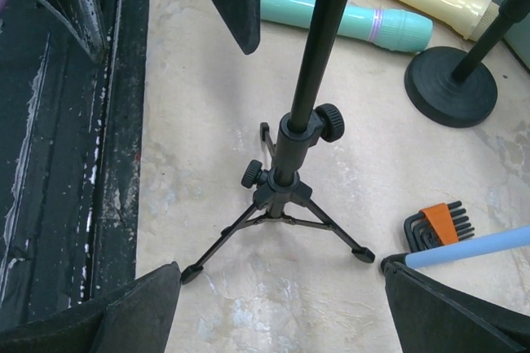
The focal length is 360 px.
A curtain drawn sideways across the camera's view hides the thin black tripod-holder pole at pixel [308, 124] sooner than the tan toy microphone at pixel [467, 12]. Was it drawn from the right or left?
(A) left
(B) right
(A) left

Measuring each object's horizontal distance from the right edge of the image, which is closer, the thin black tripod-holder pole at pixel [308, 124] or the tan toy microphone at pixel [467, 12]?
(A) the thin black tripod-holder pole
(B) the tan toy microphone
(B) the tan toy microphone

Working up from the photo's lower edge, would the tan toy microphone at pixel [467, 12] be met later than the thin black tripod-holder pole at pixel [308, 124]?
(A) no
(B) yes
(B) yes

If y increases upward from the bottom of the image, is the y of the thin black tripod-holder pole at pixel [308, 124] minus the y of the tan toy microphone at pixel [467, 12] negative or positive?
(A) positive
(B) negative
(B) negative

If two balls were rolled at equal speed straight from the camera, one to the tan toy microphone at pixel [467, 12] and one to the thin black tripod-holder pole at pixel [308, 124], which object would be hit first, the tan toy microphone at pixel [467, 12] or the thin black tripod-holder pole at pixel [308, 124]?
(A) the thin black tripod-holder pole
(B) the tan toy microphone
(A) the thin black tripod-holder pole

